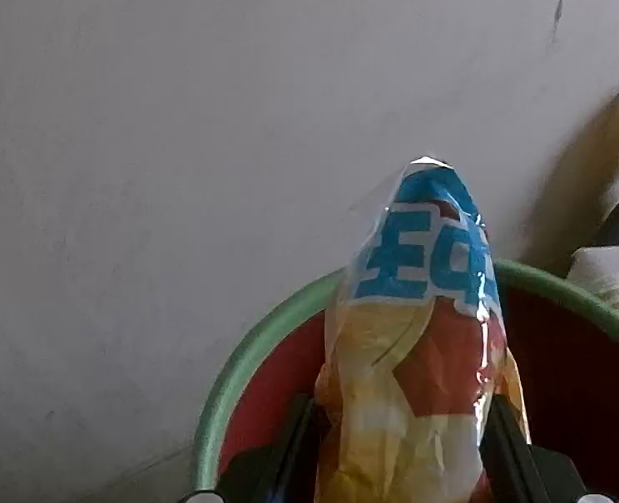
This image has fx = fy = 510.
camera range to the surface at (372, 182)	49 centimeters.
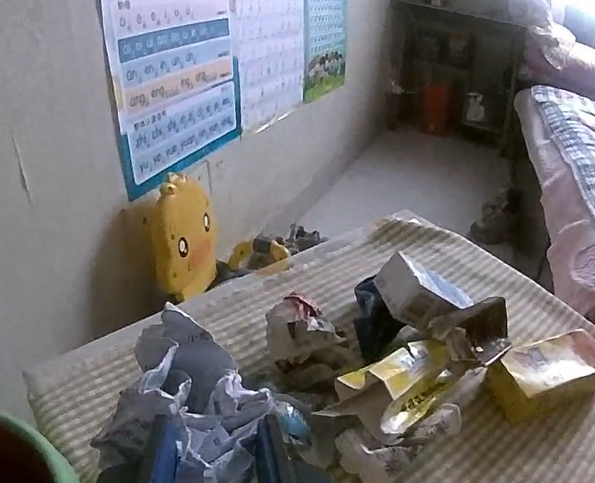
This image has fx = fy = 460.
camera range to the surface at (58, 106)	57 centimeters.
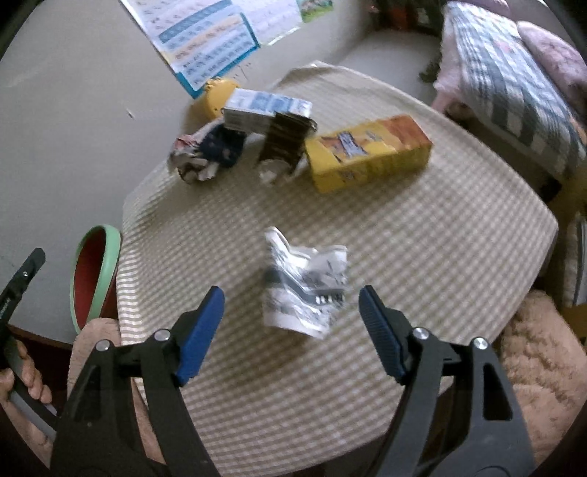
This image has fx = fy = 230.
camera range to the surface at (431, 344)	6 centimeters.
